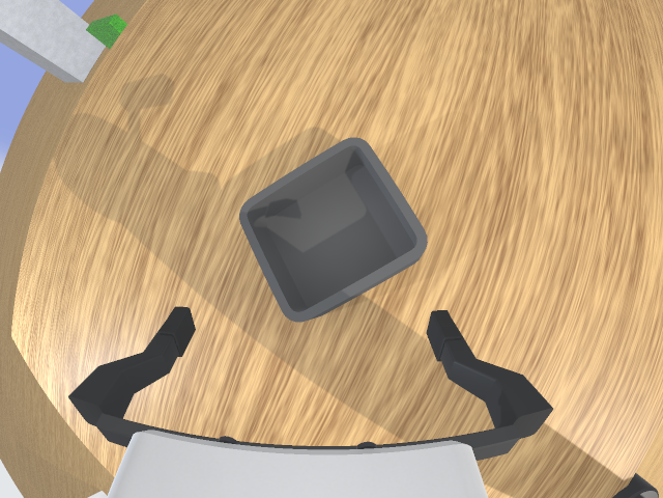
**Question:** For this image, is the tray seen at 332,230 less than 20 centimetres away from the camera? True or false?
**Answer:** False.

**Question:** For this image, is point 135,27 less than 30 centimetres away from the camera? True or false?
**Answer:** False.

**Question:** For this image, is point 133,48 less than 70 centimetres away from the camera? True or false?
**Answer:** True.

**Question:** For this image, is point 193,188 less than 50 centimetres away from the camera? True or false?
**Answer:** True.

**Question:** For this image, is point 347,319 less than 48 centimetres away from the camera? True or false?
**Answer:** True.

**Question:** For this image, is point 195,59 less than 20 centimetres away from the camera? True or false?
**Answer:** False.

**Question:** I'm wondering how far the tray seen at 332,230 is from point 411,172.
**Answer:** 8.0 centimetres.

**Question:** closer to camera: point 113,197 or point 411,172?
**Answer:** Point 411,172.

